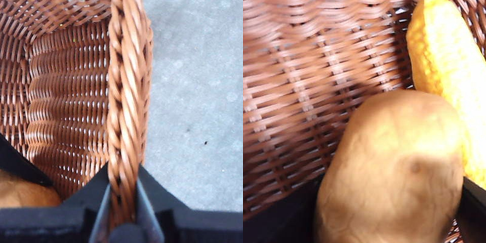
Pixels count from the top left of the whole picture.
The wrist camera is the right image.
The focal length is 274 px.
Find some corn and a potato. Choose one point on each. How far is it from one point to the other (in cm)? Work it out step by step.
Corn: at (461, 101), depth ≈ 15.7 cm
Potato: at (393, 180), depth ≈ 9.7 cm
Gap in the image plane ≈ 5.2 cm
Depth gap = 15.7 - 9.7 = 6.0 cm
Straight-line distance = √(gap in the image plane² + depth gap²) = √(5.2² + 6.0²) = 7.9 cm
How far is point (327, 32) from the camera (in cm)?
16.6
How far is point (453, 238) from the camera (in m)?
0.20
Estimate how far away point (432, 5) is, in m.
0.16
